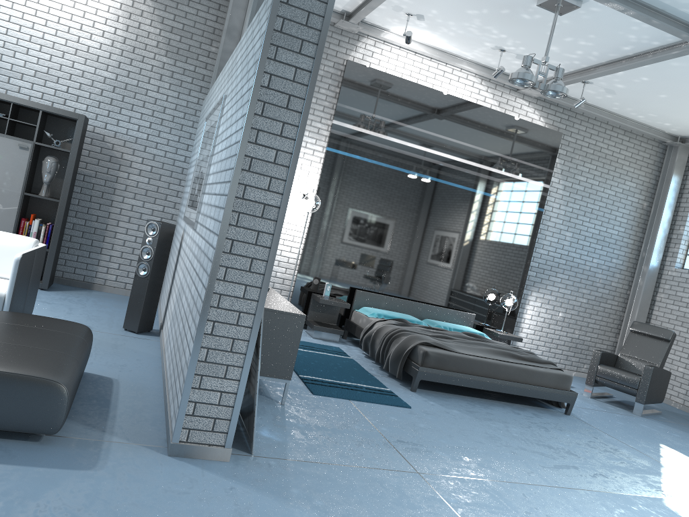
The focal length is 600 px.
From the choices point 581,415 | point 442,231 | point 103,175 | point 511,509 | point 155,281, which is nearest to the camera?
point 511,509

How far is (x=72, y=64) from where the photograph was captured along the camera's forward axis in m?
6.76

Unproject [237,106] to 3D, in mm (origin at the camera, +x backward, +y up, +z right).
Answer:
(-3549, 902, -638)

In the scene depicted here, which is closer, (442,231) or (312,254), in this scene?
(312,254)

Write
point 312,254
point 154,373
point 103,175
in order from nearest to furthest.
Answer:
point 154,373 < point 103,175 < point 312,254

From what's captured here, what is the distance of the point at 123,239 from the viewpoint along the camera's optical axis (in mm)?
7128

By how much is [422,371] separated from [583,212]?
4815mm

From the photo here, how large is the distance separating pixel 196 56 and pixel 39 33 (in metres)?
1.70

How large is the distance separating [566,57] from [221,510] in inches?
258

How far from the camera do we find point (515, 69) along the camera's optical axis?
798 centimetres

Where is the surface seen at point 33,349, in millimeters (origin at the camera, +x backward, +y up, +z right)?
(-3154, -478, -1642)

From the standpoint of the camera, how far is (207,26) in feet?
23.5

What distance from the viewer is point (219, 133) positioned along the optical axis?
14.0ft

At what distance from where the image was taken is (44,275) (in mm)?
6358

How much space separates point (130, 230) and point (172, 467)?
186 inches

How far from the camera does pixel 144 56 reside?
6980 millimetres

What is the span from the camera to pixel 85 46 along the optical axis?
22.2ft

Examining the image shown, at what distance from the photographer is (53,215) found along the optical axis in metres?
6.67

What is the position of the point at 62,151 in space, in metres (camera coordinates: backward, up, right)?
(-6.62, 1.18, -3.13)

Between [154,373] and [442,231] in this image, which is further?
[442,231]

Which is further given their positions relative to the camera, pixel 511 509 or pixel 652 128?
pixel 652 128

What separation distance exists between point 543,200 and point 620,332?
269cm

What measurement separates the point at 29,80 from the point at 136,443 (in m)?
5.19
